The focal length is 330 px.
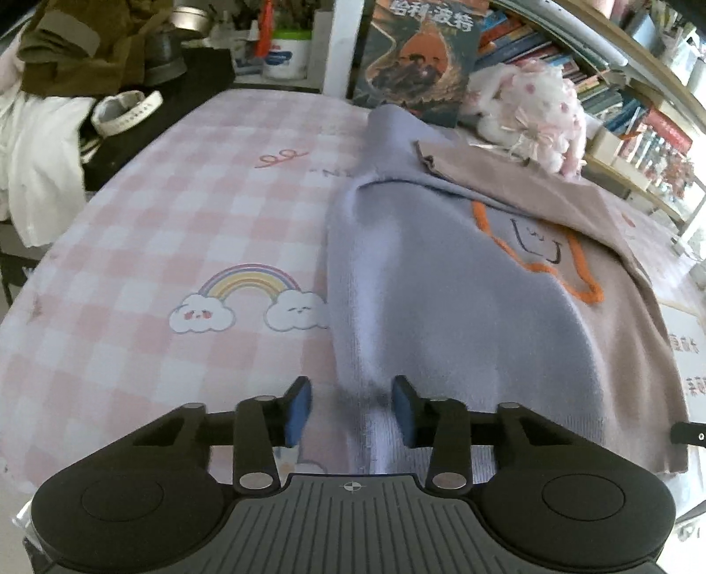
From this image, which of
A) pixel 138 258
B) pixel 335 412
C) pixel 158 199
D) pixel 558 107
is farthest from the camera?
pixel 558 107

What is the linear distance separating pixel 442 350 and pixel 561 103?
460 mm

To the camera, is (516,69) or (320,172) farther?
(516,69)

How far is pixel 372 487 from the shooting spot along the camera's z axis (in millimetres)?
58

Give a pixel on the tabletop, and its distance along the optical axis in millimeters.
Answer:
(176, 221), 228 millimeters

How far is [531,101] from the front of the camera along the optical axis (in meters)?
0.375

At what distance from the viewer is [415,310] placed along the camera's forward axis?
0.647ft

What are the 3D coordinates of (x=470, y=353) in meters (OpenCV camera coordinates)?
(0.068, 0.028, 0.184)

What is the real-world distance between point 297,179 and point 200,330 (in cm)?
17.4

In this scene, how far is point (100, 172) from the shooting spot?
260 mm

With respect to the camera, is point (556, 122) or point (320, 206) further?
point (556, 122)

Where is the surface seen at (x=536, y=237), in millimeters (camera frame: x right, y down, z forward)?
(182, -67, 288)

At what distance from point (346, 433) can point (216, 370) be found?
0.250 ft

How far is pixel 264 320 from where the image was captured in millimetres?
189

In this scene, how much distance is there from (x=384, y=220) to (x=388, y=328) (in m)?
0.101

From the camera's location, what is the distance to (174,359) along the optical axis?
0.163 meters

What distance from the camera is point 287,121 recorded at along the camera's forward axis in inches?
14.58

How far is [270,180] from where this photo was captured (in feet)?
0.915

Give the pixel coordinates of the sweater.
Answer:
(463, 308)
